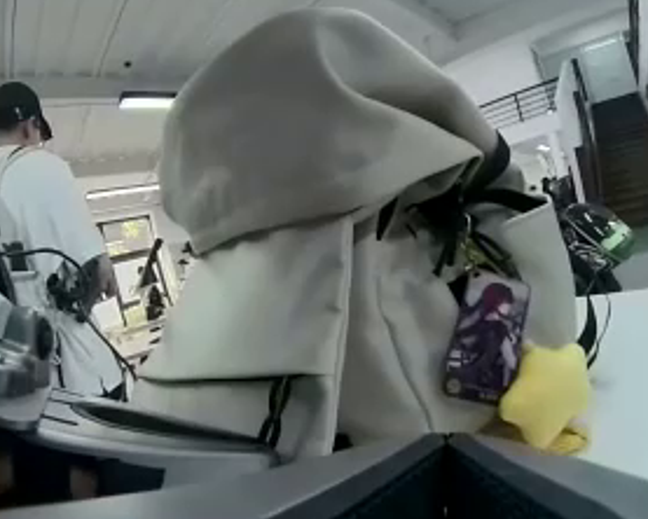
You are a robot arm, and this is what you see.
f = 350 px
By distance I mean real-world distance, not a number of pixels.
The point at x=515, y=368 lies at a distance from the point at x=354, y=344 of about 11.0 cm.
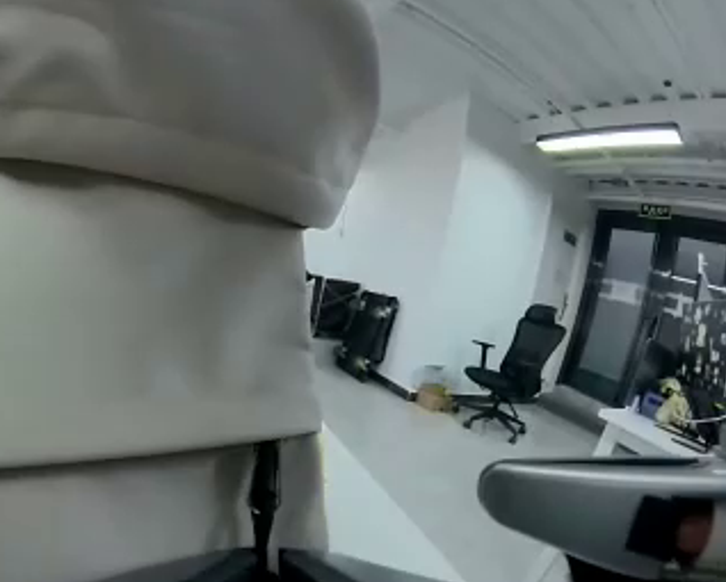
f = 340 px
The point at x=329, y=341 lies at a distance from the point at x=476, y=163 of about 232.9 cm.
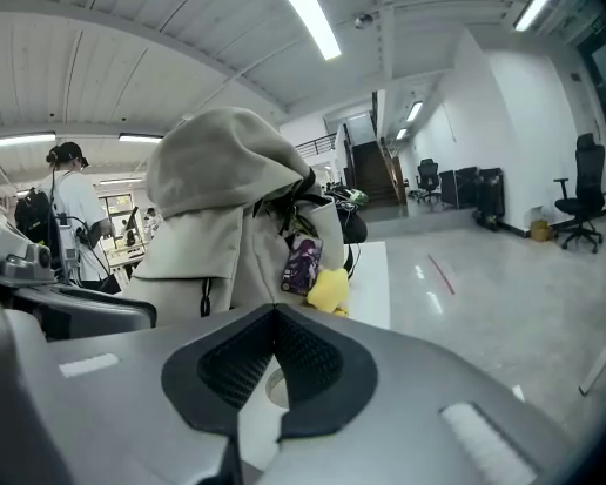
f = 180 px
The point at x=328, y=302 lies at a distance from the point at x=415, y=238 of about 301.7 cm.
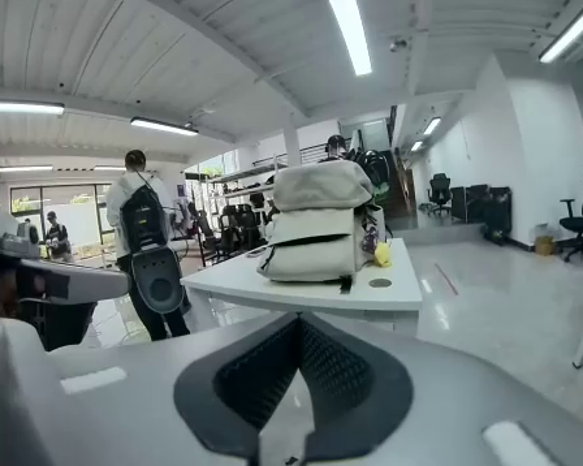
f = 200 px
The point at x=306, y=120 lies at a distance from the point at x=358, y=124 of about 178.9 cm.
